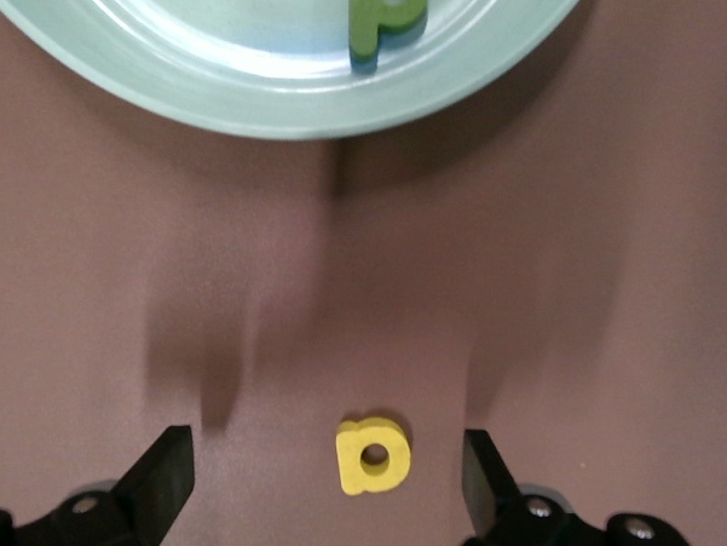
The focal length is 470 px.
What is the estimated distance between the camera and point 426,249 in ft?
0.52

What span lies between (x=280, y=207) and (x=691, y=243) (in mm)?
144

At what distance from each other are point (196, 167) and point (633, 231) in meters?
0.15

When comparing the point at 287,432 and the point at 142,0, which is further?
the point at 287,432

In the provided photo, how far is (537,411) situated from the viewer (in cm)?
16.9

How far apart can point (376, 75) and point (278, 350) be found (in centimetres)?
9.5

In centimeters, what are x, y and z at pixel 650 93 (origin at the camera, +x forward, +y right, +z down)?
(15.6, 9.7, -6.1)

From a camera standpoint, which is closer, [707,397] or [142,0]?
[142,0]

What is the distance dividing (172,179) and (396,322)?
0.09m

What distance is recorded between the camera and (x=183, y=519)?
0.17 meters

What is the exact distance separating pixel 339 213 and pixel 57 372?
0.11 metres

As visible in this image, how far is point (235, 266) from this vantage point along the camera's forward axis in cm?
15.6

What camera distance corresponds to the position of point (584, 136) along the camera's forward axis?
0.514 ft

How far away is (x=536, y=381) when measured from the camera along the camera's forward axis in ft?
0.55

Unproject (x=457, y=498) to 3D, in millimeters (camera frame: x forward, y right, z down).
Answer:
(172, 35, 83)

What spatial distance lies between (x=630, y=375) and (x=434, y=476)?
3.16 inches

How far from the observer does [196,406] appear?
161 millimetres

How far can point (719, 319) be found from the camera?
16.9 centimetres

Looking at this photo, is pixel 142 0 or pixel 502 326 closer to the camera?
pixel 142 0

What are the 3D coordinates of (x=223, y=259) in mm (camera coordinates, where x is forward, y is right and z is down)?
(155, -47, -4)

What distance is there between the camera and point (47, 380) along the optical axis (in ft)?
0.52
